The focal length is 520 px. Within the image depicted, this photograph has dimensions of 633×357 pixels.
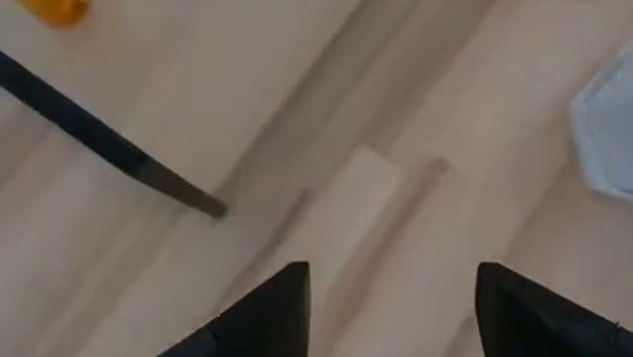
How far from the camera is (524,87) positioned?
0.393 meters

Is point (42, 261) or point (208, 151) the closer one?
point (208, 151)

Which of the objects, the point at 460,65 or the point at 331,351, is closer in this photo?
the point at 331,351

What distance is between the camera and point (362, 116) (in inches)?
15.25

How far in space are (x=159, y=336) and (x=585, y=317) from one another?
332 mm

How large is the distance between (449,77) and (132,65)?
0.224m

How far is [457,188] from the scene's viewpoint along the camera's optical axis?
1.245ft

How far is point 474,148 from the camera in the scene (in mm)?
385

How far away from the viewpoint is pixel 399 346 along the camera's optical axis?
36.0cm

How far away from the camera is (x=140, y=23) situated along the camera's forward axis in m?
0.348

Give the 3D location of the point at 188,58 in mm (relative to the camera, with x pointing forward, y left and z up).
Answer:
(344, 81, 77)

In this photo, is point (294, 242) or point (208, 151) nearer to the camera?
point (208, 151)

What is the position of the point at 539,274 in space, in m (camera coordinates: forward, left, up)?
(0.370, -0.164, -0.070)

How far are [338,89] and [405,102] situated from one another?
0.051 m

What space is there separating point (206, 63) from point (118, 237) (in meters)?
0.136

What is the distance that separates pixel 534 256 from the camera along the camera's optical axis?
1.220 ft

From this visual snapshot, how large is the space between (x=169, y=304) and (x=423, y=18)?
0.282 m

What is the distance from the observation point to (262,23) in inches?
13.78

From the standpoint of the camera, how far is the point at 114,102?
0.338 metres

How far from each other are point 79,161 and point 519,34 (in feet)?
1.120

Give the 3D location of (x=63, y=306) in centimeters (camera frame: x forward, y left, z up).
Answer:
(36.2, 17.2, -8.8)
